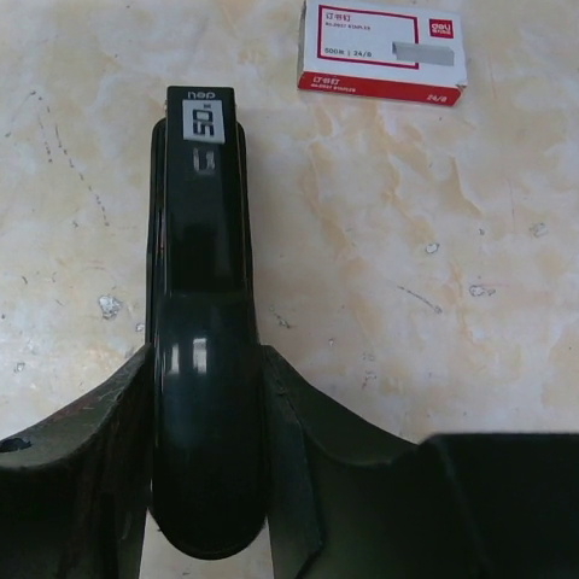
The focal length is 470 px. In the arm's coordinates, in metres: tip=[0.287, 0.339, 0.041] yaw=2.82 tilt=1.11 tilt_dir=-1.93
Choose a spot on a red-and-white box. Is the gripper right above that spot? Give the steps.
Red-and-white box: pixel (399, 53)
Going straight down, the gripper lands at: (210, 357)
Gap right in the picture ≈ 0.078 m
Gap up in the picture ≈ 0.127 m
Picture right, in the arm's axes = (cos(yaw), sin(yaw)) = (cos(2.82), sin(2.82)) = (-0.949, 0.316)
Picture up, in the arm's axes = (-sin(yaw), cos(yaw)) = (-0.316, -0.949)
Move = gap right × picture right + gap up × picture up = 0.078 × (-0.949, 0.316) + 0.127 × (-0.316, -0.949) = (-0.114, -0.096) m
Target = tip + move = (0.287, 0.339) + (-0.114, -0.096) = (0.173, 0.243) m
Distance to move = √((-0.114)² + (-0.096)²) = 0.149 m
Lined up (within 0.02 m)? 0.149 ≥ 0.02, so no
